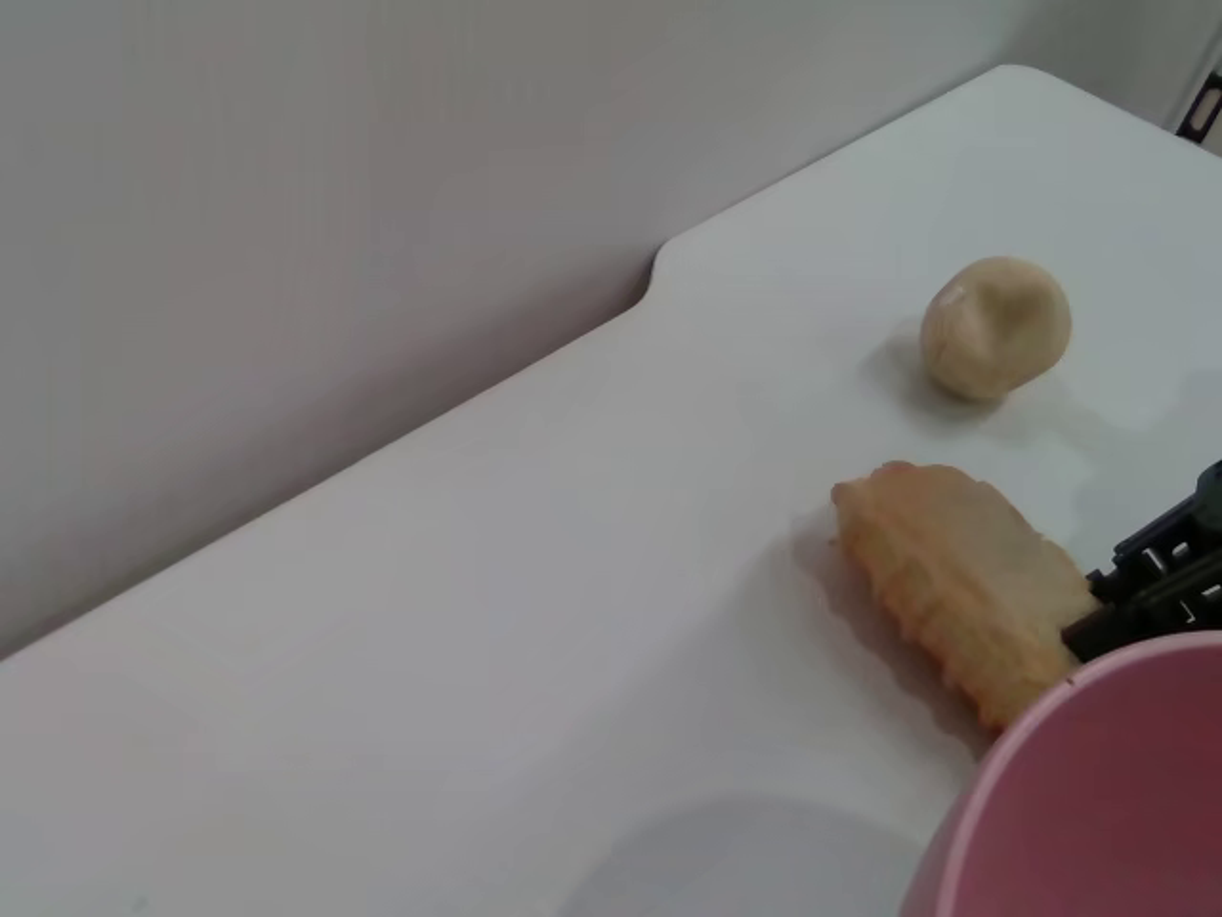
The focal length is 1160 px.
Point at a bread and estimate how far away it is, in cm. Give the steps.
Pixel: (974, 583)
Edge pixels: (899, 627), (1022, 516)
Span in the image = √((1022 − 899)² + (627 − 516)²) = 166 px
Physical span ≈ 5.7 cm
Distance from the camera = focal length × physical span / span in the image = 1160 × 5.7 / 166 = 39.8 cm
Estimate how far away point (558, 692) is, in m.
0.360
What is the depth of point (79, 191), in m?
0.298
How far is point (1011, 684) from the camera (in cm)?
35.5
